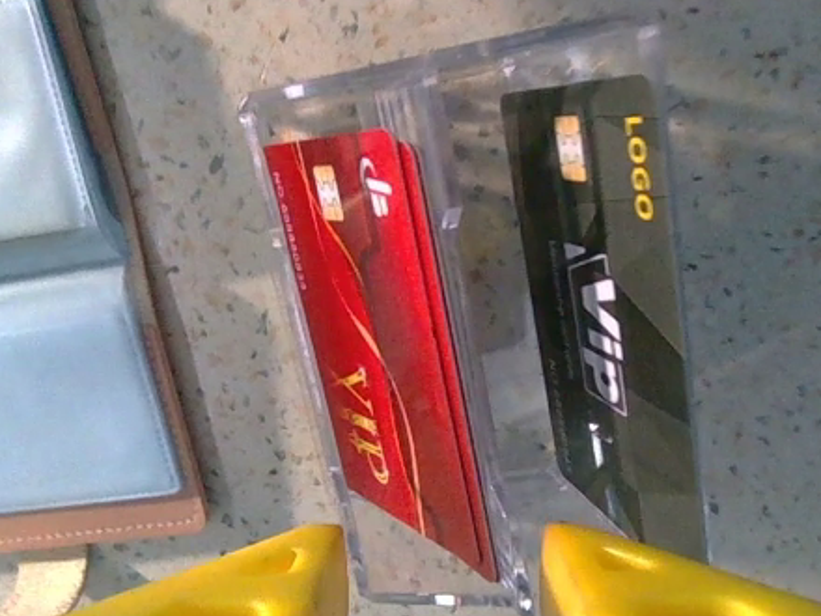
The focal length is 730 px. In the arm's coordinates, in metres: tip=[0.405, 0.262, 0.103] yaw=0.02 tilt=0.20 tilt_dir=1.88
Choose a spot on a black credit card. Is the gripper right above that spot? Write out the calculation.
Black credit card: at (584, 140)
Where the gripper would land: (454, 422)
Gap right in the image ≈ 0.022 m
Gap up in the image ≈ 0.050 m
Image right, in the arm's axes = (cos(yaw), sin(yaw)) = (cos(0.02), sin(0.02)) = (1.000, 0.020)
Image up, in the arm's axes = (-sin(yaw), cos(yaw)) = (-0.020, 1.000)
Move = gap right × image right + gap up × image up = 0.022 × (1.000, 0.020) + 0.050 × (-0.020, 1.000) = (0.021, 0.050) m
Goal = tip + move = (0.405, 0.262) + (0.021, 0.050) = (0.426, 0.312) m
Distance to move = √(0.021² + 0.050²) = 0.054 m
Lined up (within 0.02 m)? 0.054 ≥ 0.02, so no
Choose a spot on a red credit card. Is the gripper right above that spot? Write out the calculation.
Red credit card: at (347, 189)
Where the gripper would land: (454, 422)
Gap right in the image ≈ -0.019 m
Gap up in the image ≈ 0.040 m
Image right, in the arm's axes = (cos(yaw), sin(yaw)) = (cos(0.02), sin(0.02)) = (1.000, 0.020)
Image up, in the arm's axes = (-sin(yaw), cos(yaw)) = (-0.020, 1.000)
Move = gap right × image right + gap up × image up = -0.019 × (1.000, 0.020) + 0.040 × (-0.020, 1.000) = (-0.020, 0.040) m
Goal = tip + move = (0.405, 0.262) + (-0.020, 0.040) = (0.385, 0.302) m
Distance to move = √((-0.020)² + 0.040²) = 0.045 m
Lined up (within 0.02 m)? 0.045 ≥ 0.02, so no
